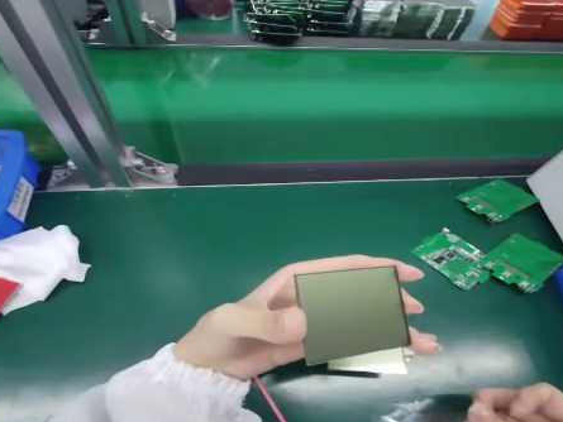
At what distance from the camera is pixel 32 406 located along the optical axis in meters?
0.284

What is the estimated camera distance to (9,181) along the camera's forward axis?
0.340 metres

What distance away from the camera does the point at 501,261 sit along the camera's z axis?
0.376m

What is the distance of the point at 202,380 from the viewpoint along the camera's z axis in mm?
221

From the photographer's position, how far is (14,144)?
0.358 metres

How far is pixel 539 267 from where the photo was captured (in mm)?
368

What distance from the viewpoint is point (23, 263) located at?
33.3 cm

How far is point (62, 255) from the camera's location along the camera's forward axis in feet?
1.093

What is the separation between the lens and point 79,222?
0.384m
